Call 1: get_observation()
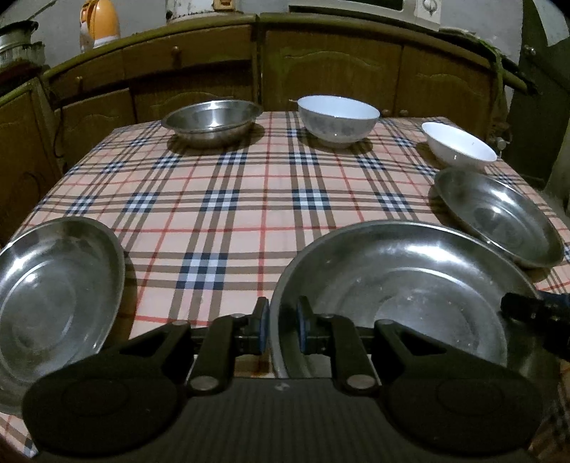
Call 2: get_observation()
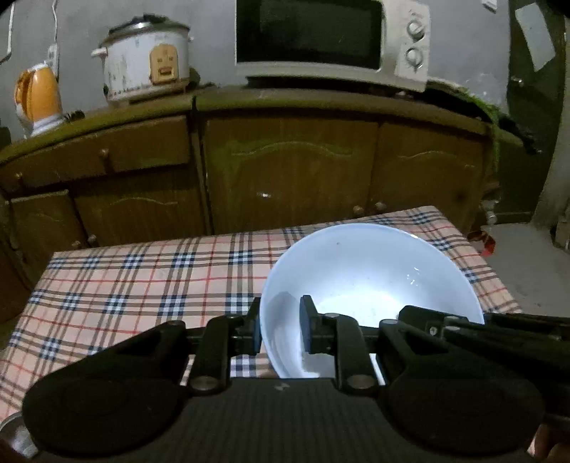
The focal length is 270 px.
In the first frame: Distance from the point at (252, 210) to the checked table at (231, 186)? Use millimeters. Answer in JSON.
{"result_mm": 55}
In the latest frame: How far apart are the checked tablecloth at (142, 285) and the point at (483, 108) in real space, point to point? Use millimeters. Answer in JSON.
{"result_mm": 857}
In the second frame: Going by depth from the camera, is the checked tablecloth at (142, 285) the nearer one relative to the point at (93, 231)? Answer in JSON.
{"result": true}
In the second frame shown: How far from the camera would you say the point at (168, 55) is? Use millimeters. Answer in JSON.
{"result_mm": 530}
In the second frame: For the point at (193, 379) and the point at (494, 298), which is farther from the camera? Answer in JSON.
{"result": "point at (494, 298)"}
